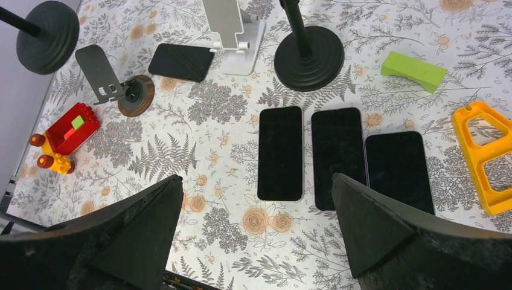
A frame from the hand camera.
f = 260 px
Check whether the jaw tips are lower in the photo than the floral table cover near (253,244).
no
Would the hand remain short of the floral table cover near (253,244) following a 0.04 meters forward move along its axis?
yes
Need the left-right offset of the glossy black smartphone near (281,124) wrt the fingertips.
right: 0.036 meters
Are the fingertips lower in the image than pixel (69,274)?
no
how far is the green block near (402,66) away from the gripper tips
0.310 meters
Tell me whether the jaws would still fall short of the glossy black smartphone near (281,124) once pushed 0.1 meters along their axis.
yes
